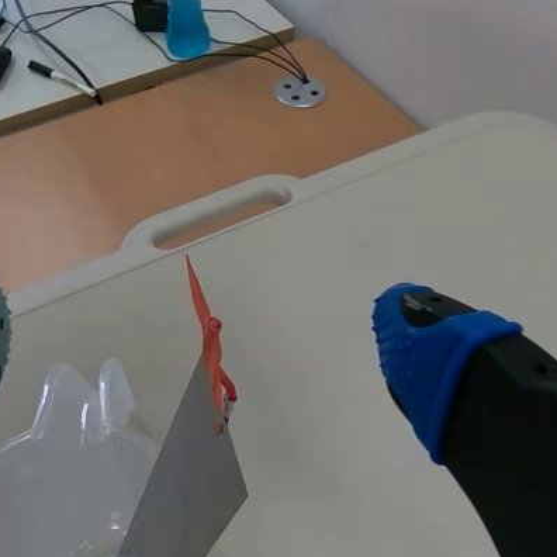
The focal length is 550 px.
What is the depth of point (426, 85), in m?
0.72
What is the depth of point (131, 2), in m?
0.94
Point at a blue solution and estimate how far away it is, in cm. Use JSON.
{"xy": [186, 28], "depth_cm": 82.5}
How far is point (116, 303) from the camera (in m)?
0.33
